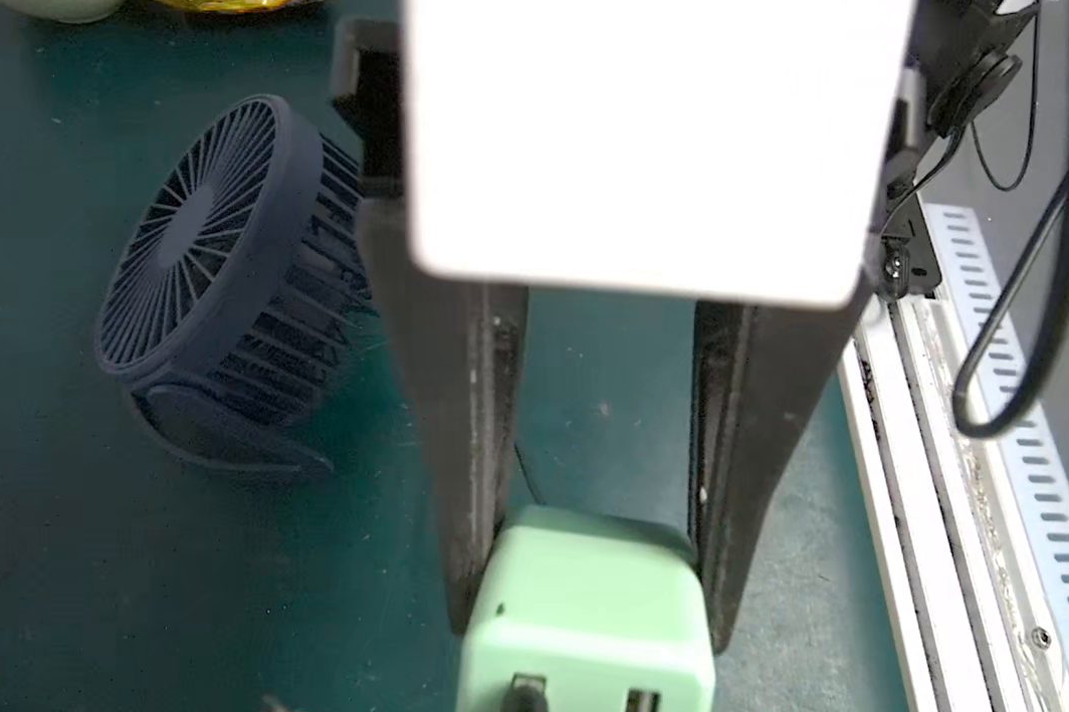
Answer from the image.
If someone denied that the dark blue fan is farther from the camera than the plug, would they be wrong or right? Wrong
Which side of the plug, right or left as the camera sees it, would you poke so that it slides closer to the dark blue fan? Right
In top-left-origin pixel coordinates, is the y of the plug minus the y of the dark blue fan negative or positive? Positive
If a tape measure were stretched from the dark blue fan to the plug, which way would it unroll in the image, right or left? Right
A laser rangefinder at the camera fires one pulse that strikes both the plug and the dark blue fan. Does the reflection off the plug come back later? No
